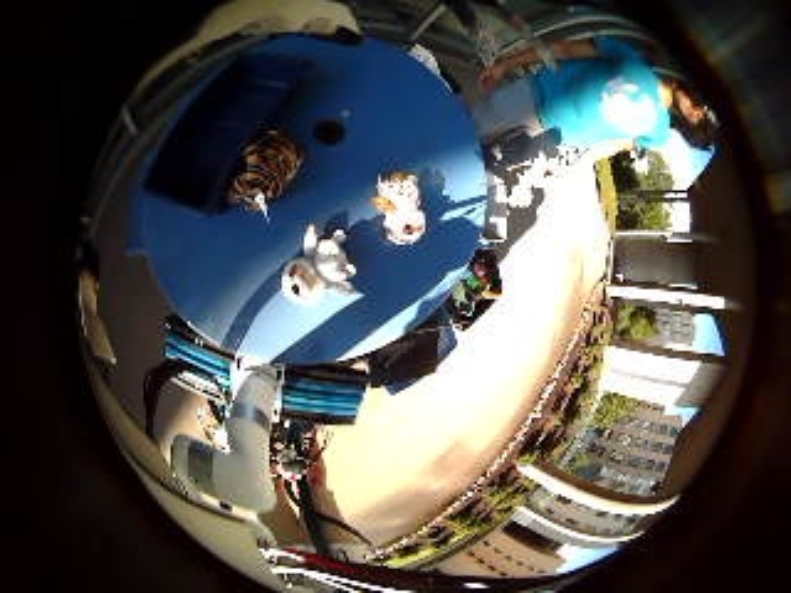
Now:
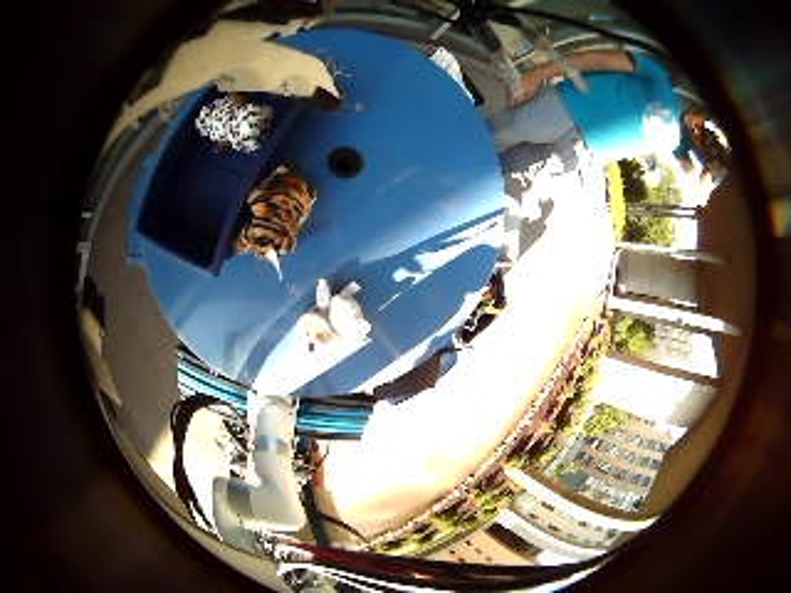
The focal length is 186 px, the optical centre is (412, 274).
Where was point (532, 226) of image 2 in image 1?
[523, 214]
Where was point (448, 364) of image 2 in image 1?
[447, 346]
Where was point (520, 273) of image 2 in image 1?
[514, 259]
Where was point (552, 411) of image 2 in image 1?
[560, 403]
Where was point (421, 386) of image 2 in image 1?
[421, 372]
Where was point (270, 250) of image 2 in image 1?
[259, 193]
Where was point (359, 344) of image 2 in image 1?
[346, 298]
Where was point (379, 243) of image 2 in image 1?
[363, 202]
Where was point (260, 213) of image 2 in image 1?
[253, 162]
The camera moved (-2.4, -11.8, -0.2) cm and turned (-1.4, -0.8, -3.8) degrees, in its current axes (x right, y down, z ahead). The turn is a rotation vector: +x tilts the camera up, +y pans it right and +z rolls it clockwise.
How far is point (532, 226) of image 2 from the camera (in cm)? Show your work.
Match in image 1: (523, 214)
Lens distortion: too large to triangulate
Depth by eye ≈ 215.1 cm
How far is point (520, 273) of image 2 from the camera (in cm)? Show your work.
Match in image 1: (514, 259)
Lens distortion: too large to triangulate
Depth by eye ≈ 205.3 cm
